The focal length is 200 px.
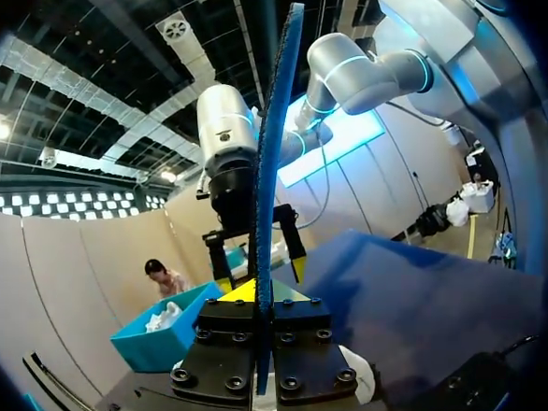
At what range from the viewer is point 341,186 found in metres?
2.137

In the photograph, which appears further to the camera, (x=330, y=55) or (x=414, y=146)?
(x=414, y=146)

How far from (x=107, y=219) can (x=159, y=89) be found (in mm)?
4238

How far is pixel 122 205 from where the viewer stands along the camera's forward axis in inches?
215.44

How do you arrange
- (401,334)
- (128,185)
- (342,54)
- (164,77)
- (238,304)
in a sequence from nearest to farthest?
(238,304)
(401,334)
(342,54)
(164,77)
(128,185)

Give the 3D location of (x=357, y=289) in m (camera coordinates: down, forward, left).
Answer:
(0.214, 0.444, -0.217)

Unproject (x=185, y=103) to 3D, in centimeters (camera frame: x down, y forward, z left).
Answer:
(-282.4, 451.8, 239.9)

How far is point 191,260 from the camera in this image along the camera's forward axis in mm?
2605

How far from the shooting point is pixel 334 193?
2155mm

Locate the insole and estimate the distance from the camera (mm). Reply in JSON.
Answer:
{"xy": [272, 144], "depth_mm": 64}

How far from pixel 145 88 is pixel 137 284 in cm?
480.9

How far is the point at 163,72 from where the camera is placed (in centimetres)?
362.6

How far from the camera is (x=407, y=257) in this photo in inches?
17.06

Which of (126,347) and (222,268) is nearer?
(222,268)

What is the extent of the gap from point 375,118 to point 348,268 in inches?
53.44

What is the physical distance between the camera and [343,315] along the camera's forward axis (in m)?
0.370

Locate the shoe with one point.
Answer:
[358, 376]

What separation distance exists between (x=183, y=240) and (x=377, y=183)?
2668mm

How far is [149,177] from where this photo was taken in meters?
6.359
